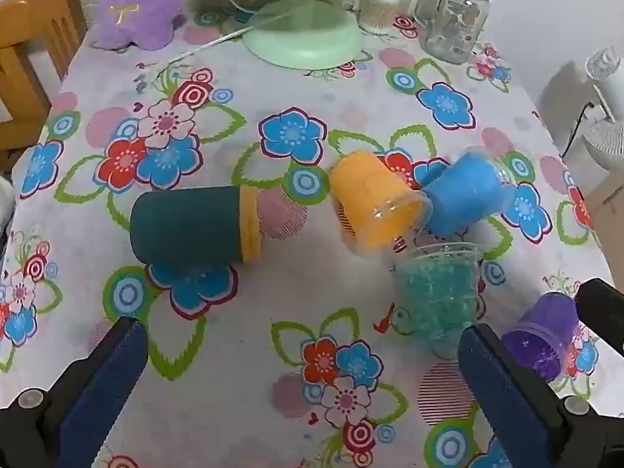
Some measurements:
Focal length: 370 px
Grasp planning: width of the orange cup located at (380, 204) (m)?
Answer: 0.060 m
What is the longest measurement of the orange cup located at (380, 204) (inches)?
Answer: 3.6 in
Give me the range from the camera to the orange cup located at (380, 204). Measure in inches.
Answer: 11.7 in
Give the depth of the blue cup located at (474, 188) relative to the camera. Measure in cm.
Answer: 32.5 cm
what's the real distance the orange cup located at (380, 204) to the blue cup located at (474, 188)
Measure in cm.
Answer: 10.5 cm
